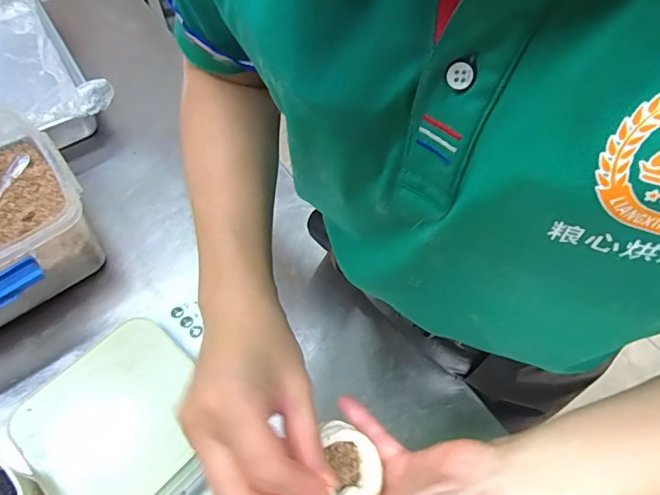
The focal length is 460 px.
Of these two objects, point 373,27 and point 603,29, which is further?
point 373,27

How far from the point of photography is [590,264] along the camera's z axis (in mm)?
177

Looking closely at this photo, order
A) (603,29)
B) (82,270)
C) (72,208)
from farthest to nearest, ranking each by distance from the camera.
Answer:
(82,270) > (72,208) > (603,29)

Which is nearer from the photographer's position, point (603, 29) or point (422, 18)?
point (603, 29)

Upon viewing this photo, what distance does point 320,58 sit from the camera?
0.18m

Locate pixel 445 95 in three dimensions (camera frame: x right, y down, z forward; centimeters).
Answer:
(4.4, -5.8, 17.8)

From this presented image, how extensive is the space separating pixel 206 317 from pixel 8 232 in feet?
1.14

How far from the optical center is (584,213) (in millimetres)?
156

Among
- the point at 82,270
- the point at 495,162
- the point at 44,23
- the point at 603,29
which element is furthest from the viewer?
the point at 44,23

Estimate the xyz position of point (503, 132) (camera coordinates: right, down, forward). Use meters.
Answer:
(0.062, -0.041, 0.165)

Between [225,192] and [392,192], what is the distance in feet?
0.49

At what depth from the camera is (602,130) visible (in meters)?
0.14

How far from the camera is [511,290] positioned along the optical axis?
214 millimetres

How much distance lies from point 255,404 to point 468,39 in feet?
0.59

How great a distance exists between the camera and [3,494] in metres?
0.37

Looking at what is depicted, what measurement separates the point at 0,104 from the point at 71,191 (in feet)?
1.13

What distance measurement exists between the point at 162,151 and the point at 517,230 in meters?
0.54

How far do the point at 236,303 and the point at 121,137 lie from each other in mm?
463

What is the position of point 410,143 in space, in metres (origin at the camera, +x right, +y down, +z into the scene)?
(0.035, -0.044, 0.197)

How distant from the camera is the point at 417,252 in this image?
224mm

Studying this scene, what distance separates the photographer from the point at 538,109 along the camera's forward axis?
0.496 feet

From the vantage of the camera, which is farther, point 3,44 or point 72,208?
point 3,44

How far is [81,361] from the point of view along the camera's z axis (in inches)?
15.98
